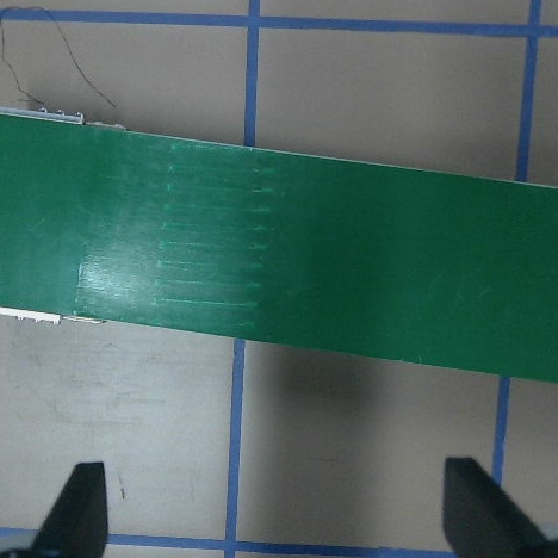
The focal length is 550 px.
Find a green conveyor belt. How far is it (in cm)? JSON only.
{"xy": [392, 262], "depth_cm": 42.9}
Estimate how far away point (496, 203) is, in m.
0.426
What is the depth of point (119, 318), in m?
0.432
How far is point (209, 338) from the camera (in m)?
0.505
